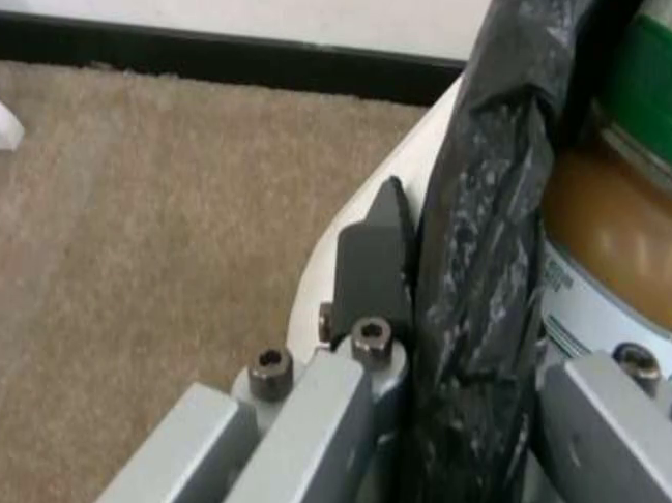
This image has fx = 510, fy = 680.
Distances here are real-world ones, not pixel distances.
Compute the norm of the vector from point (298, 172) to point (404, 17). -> 6.7 inches
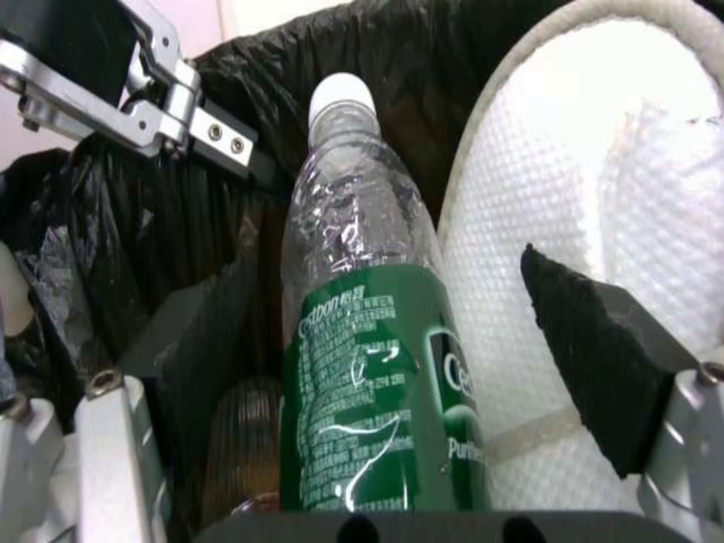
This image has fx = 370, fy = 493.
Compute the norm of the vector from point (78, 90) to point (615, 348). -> 6.8 inches
